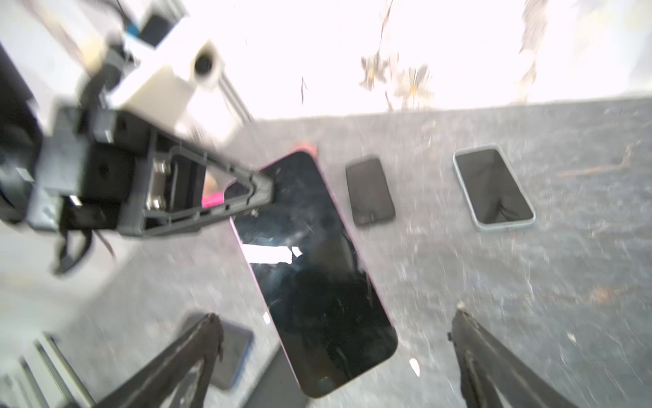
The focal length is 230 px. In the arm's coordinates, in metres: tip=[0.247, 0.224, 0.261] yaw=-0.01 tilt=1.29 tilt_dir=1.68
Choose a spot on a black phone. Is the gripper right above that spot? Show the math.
Black phone: at (372, 206)
Going straight down, the gripper lands at: (378, 368)
Gap right in the image ≈ -0.008 m
Gap up in the image ≈ 0.251 m
Image right, in the arm's axes = (cos(yaw), sin(yaw)) = (cos(-0.01), sin(-0.01)) = (1.000, -0.010)
Image up, in the arm's axes = (-sin(yaw), cos(yaw)) = (0.010, 1.000)
Move = gap right × image right + gap up × image up = -0.008 × (1.000, -0.010) + 0.251 × (0.010, 1.000) = (-0.005, 0.251) m
Target = tip + move = (0.247, 0.224) + (-0.005, 0.251) = (0.242, 0.475) m
Distance to move = √((-0.005)² + 0.251²) = 0.251 m
Lined up (within 0.02 m)? 0.251 ≥ 0.02, so no
